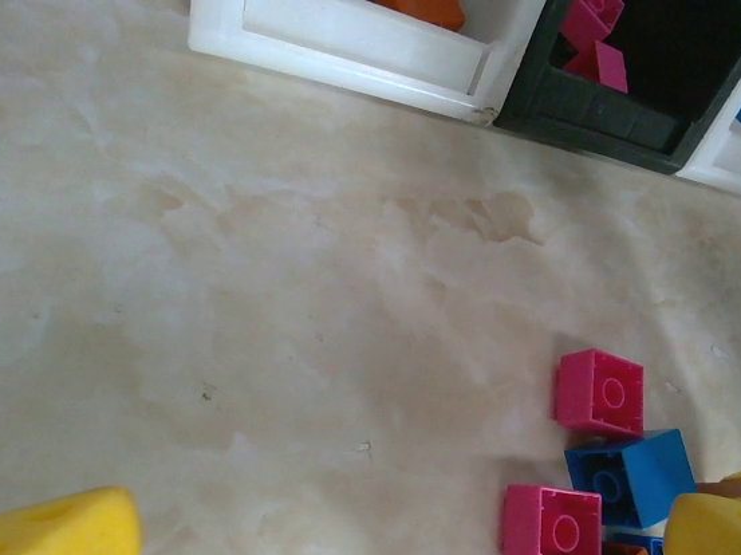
[request] What horizontal-and-vertical displacement aligns the gripper with the pink lego at pixel x=551, y=526?
(1) left: 55 millimetres, up: 80 millimetres
(2) right: 55 millimetres, down: 80 millimetres
(3) left: 55 millimetres, down: 80 millimetres
(4) right: 55 millimetres, up: 80 millimetres
[reply] 2
[request] How much farther forward along the approach axis is the pink lego at pixel x=551, y=526 than the fingertips?
(1) 73 millimetres
(2) 131 millimetres
(3) 41 millimetres
[reply] 1
[request] From the wrist camera, does the blue brick at pixel x=638, y=476 show up left or right of the gripper?
(1) right
(2) left
[reply] 1
[request] gripper pushed 40 millimetres where it points... still short of the blue brick at pixel x=638, y=476?
(1) Yes
(2) No
[reply] 1
